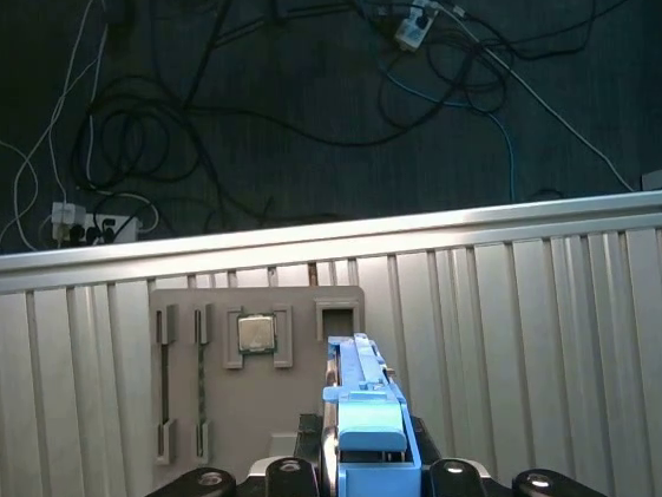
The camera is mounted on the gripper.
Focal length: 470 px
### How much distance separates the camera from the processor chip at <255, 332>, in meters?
0.439

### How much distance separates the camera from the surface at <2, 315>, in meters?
0.451

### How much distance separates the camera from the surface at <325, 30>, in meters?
1.315

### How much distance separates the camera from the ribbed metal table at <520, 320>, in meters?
0.468

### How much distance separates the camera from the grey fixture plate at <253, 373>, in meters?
0.448

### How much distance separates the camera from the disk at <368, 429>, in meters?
0.119

